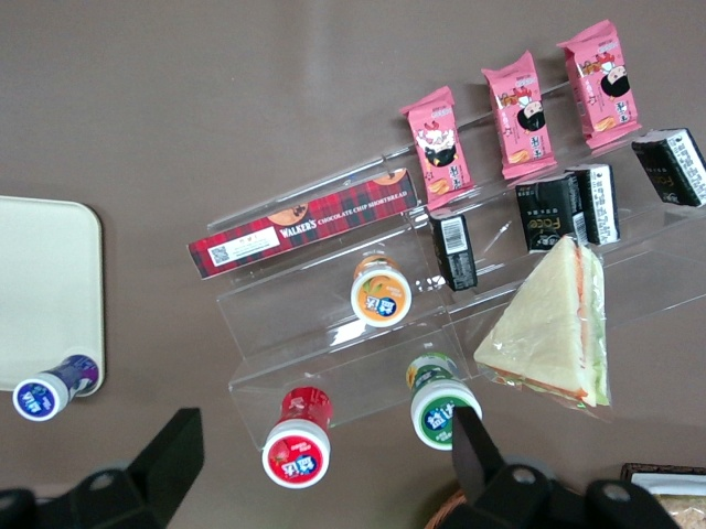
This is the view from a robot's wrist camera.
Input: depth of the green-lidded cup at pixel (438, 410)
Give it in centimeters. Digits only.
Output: 33.6
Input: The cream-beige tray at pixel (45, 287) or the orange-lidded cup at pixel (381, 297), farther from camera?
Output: cream-beige tray
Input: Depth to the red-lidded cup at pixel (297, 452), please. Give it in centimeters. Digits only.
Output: 34.5
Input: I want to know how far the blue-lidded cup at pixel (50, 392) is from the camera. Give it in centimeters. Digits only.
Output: 50.0
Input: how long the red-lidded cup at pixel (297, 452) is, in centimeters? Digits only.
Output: 9.3
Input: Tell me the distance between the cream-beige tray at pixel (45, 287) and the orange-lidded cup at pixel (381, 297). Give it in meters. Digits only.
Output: 0.472
